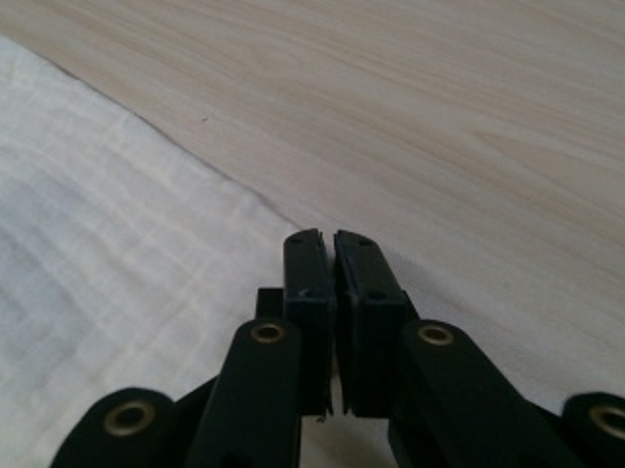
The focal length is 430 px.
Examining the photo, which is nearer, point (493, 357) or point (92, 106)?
point (493, 357)

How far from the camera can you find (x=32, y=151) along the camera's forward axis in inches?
5.48

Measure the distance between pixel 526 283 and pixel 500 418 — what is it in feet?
0.237

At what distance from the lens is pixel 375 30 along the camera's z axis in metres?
0.161

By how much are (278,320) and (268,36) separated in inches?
4.98

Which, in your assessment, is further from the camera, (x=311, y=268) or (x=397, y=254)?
(x=397, y=254)

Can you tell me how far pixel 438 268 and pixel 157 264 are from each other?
0.260 ft

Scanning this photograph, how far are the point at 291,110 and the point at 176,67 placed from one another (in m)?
0.049

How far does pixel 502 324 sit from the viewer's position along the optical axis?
11.2 cm

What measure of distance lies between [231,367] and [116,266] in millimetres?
75

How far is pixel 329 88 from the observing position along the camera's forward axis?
0.486ft

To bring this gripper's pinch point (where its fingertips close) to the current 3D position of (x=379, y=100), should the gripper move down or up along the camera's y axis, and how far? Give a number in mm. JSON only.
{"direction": "up", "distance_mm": 52}

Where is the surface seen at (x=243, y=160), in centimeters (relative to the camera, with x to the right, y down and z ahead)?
(-2.2, -2.4, 13.6)

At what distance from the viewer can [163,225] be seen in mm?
126

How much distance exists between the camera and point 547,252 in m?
0.120

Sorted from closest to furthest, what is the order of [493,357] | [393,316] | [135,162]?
[393,316]
[493,357]
[135,162]

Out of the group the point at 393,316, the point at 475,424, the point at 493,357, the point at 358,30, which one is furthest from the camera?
the point at 358,30

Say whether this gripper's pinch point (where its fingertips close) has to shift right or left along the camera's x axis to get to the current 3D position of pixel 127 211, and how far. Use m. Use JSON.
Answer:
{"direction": "left", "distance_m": 0.058}

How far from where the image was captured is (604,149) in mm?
135

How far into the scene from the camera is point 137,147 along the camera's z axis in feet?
0.455

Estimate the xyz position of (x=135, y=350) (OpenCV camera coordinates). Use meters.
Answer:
(-0.047, 0.031, 0.110)

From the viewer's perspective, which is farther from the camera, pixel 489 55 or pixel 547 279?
pixel 489 55

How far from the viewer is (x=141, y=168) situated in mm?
135

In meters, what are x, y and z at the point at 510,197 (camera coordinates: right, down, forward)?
(0.058, -0.011, 0.128)

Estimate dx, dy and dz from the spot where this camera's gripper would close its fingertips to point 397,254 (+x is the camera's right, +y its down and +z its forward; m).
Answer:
(0.022, -0.001, 0.008)

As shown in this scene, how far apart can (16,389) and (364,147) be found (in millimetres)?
120

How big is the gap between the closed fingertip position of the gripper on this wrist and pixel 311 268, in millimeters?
29
